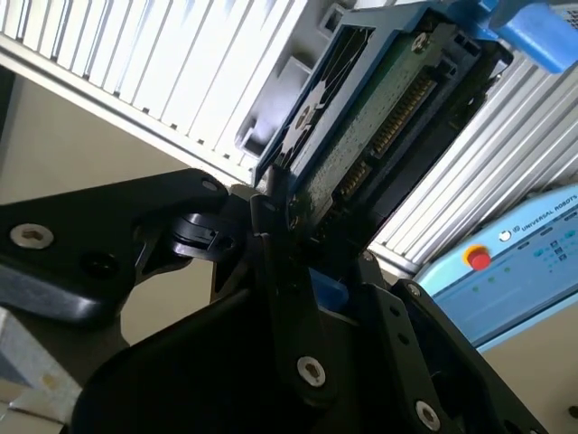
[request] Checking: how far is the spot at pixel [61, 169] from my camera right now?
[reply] approximately 140.3cm
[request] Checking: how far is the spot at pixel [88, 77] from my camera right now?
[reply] approximately 46.2cm
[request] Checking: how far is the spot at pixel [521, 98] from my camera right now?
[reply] approximately 44.9cm
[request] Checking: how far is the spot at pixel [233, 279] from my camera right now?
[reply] approximately 10.5cm
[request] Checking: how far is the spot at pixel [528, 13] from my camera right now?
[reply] approximately 7.8cm
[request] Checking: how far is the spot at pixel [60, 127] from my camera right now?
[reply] approximately 131.3cm
